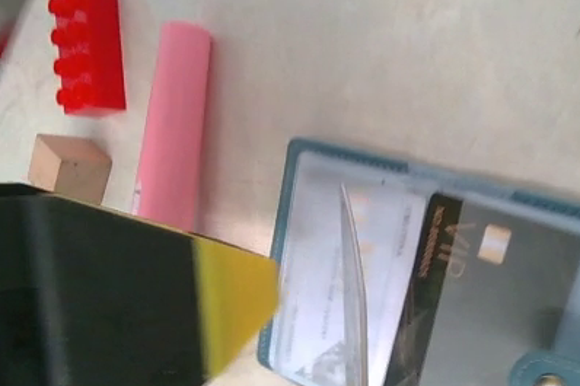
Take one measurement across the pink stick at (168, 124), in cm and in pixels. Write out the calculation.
True size ≈ 2.6 cm
Edge pixels: (146, 123), (204, 128)
Apparent size = √((204 - 146)² + (128 - 123)²) = 58 px
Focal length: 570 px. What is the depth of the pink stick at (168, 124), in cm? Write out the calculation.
Distance from the camera = focal length · true size / apparent size = 570 · 2.6 / 58 = 25.6 cm
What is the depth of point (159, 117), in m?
0.26
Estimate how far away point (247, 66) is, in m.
0.26
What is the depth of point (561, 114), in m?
0.18
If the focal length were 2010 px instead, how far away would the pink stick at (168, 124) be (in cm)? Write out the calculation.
Distance from the camera = focal length · true size / apparent size = 2010 · 2.6 / 58 = 90.1 cm
